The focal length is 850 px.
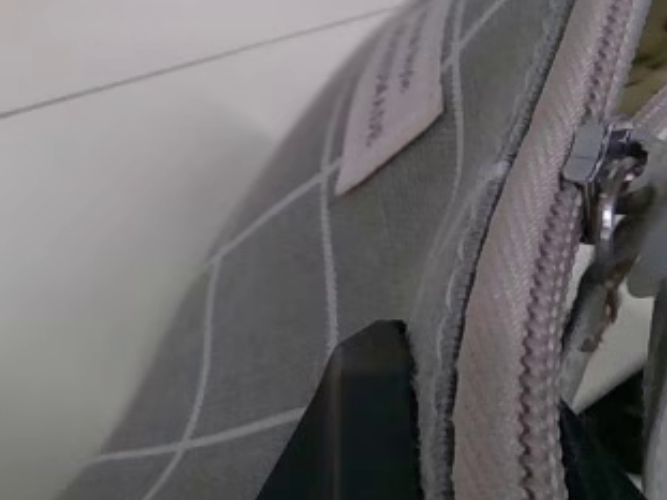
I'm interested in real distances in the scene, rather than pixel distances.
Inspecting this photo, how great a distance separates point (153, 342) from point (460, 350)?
0.418ft

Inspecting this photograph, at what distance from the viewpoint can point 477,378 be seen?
6.8 cm

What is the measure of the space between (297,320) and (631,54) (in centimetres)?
6.5

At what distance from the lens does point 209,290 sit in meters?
0.191

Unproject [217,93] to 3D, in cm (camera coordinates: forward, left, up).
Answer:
(28.2, 3.8, 5.1)

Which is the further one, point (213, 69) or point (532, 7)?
point (213, 69)

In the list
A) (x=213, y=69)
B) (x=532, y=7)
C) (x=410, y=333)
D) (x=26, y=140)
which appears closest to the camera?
(x=410, y=333)

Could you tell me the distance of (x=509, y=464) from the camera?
6.3cm

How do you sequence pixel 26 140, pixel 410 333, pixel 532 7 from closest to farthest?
pixel 410 333
pixel 532 7
pixel 26 140

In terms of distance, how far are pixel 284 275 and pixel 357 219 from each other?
0.071 ft

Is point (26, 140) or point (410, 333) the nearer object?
point (410, 333)

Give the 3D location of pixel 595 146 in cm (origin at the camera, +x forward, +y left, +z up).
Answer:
(8.5, -2.6, 1.0)

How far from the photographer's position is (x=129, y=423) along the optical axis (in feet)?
0.536

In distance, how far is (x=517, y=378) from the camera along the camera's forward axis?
68 millimetres

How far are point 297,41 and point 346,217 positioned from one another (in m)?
0.200

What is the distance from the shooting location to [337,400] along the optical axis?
0.239 ft

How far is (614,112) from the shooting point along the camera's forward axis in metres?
0.092

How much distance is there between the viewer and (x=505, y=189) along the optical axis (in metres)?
0.081

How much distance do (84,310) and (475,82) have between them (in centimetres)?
11.0

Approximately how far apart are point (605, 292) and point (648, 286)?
0.011 metres

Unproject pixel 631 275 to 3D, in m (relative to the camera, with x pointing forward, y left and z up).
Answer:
(0.090, -0.032, -0.003)

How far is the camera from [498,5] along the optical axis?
0.130 metres

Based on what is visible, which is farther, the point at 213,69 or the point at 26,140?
the point at 213,69
